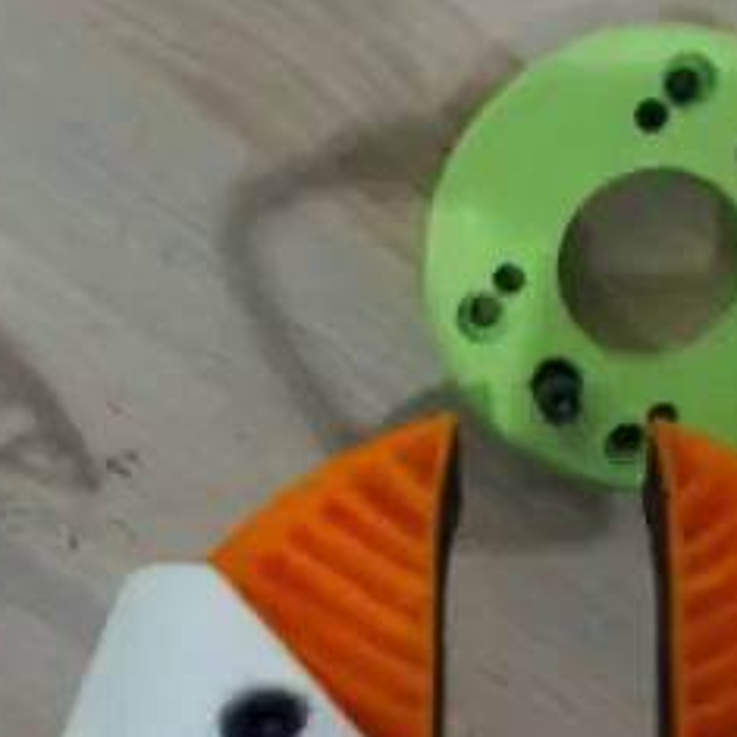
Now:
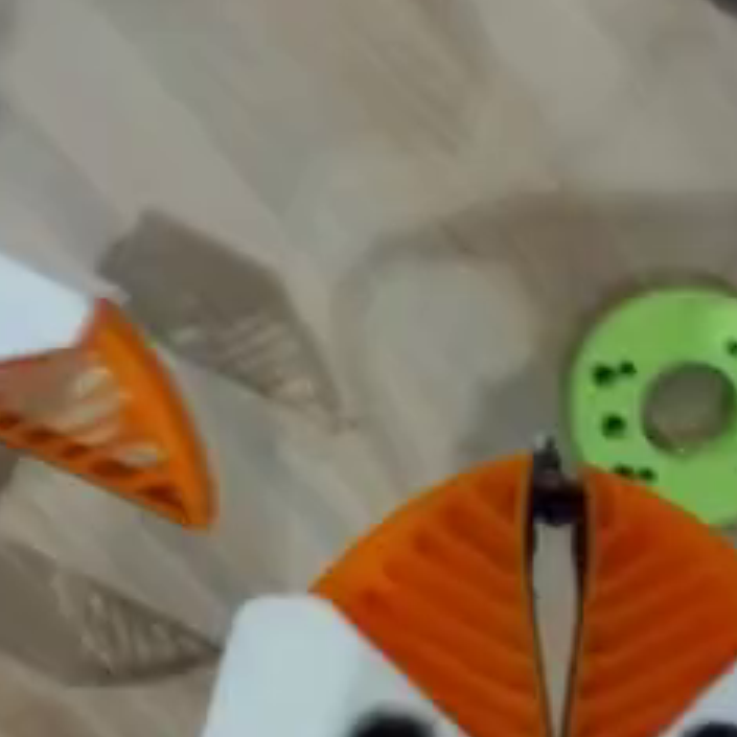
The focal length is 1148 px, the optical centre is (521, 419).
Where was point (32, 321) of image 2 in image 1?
out of view
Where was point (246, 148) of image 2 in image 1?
out of view
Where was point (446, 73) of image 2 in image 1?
out of view
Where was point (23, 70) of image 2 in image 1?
out of view
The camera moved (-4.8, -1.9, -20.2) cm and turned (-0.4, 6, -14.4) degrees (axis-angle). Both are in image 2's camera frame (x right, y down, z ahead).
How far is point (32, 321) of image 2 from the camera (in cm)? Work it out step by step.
Match in image 1: out of view, so can't triangulate
Estimated depth: about 25.2 cm
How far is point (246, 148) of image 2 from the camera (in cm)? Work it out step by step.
Match in image 1: out of view, so can't triangulate
Estimated depth: about 41.8 cm
